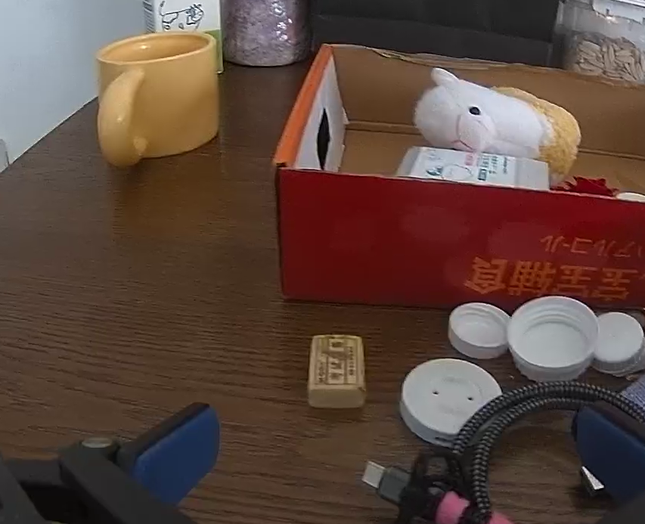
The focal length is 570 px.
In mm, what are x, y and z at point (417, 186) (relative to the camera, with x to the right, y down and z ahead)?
(39, -31, 229)

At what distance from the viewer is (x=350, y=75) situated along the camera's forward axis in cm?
42.8

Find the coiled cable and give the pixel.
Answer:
(477,474)

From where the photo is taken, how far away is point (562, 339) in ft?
0.732

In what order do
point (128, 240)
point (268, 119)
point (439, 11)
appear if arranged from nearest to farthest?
point (128, 240)
point (268, 119)
point (439, 11)

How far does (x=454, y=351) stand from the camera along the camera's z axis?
24.6 cm

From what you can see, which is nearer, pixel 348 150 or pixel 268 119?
pixel 348 150

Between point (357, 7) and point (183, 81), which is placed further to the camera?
point (357, 7)

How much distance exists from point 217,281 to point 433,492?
0.165m

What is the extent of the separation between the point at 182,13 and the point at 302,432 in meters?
0.476

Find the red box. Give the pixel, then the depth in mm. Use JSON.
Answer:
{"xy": [555, 247], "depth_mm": 240}

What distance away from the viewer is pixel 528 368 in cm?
22.2

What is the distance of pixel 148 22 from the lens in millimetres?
546

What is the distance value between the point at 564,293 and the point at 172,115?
0.969ft

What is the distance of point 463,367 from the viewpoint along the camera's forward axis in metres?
0.225

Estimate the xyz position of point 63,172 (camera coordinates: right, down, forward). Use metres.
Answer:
(-0.202, -0.069, 0.400)

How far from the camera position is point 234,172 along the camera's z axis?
1.282ft

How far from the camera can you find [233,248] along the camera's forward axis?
0.315 m

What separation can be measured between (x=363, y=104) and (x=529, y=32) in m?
0.238
